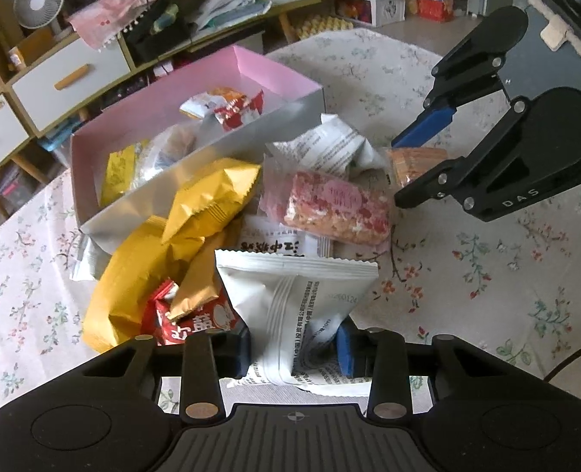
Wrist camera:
Tell me the distance between the camera and the spot at (123,259).
A. 7.8 cm
B. 19.9 cm
C. 12.5 cm
D. 4.9 cm
B
Judging from the image, how far is the spot at (416,49) from the spot at (192,207)?
A. 44.6 cm
B. 87.3 cm
A
Along the viewing direction, how far away is the spot at (242,18)?
A. 91.4 cm
B. 165.1 cm
A
